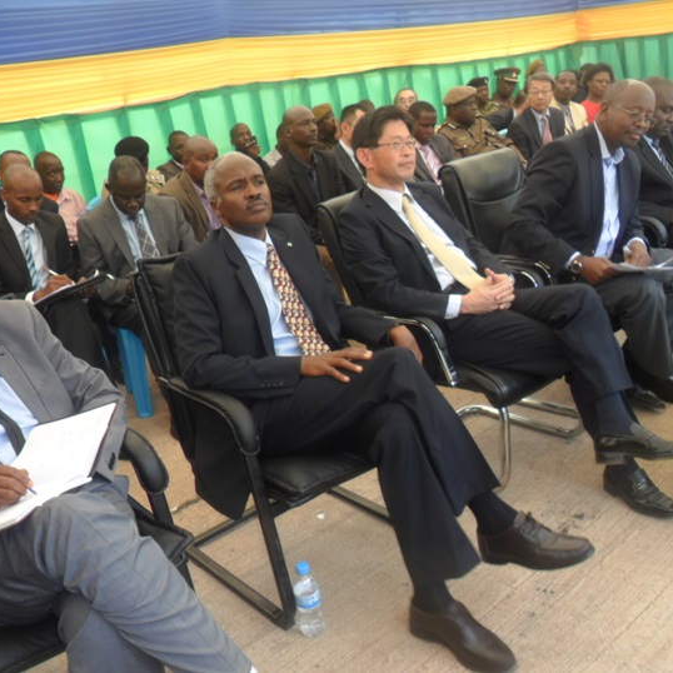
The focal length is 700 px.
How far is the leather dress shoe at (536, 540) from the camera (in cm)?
162.2
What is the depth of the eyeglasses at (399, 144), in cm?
239.0
